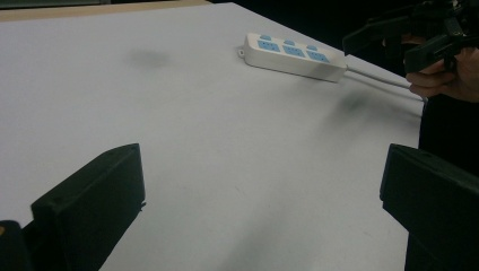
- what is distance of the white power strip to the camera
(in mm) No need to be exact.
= 362
